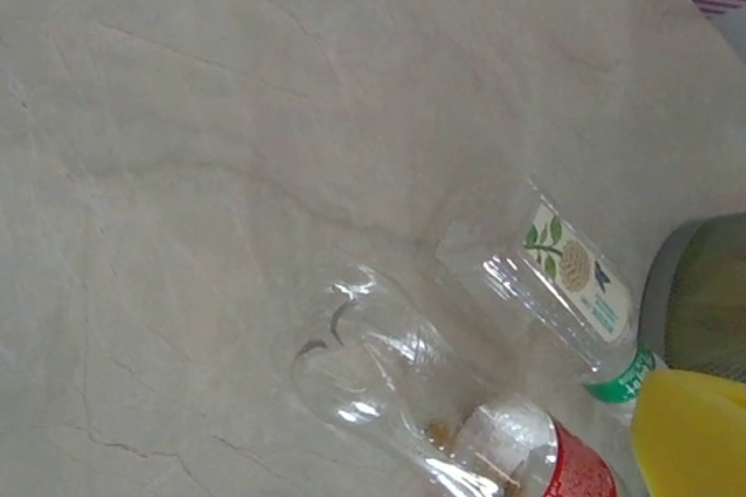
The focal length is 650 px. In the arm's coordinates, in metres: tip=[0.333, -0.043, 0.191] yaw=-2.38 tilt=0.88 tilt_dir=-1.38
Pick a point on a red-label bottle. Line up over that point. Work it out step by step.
Red-label bottle: pixel (453, 433)
Spot straight below the gripper: (45, 361)
Error right in the picture ≈ 0.195 m
Error up in the picture ≈ -0.041 m
Picture right, in the arm's axes = (cos(yaw), sin(yaw)) = (cos(-2.38), sin(-2.38)) = (-0.724, -0.690)
Picture up, in the arm's axes = (-sin(yaw), cos(yaw)) = (0.690, -0.724)
Move = error right × picture right + error up × picture up = 0.195 × (-0.724, -0.690) + (-0.041) × (0.690, -0.724) = (-0.169, -0.105) m
New position = tip + move = (0.333, -0.043) + (-0.169, -0.105) = (0.164, -0.148) m
Distance to move = √((-0.169)² + (-0.105)²) = 0.199 m
Lined up to begin with (within 0.02 m)? 0.199 ≥ 0.02, so no
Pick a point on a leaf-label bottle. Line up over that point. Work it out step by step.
Leaf-label bottle: pixel (552, 276)
Spot straight below the gripper: (45, 361)
Error right in the picture ≈ 0.202 m
Error up in the picture ≈ 0.032 m
Picture right, in the arm's axes = (cos(yaw), sin(yaw)) = (cos(-2.38), sin(-2.38)) = (-0.724, -0.690)
Picture up, in the arm's axes = (-sin(yaw), cos(yaw)) = (0.690, -0.724)
Move = error right × picture right + error up × picture up = 0.202 × (-0.724, -0.690) + 0.032 × (0.690, -0.724) = (-0.124, -0.163) m
New position = tip + move = (0.333, -0.043) + (-0.124, -0.163) = (0.209, -0.206) m
Distance to move = √((-0.124)² + (-0.163)²) = 0.205 m
Lined up to begin with (within 0.02 m)? 0.205 ≥ 0.02, so no
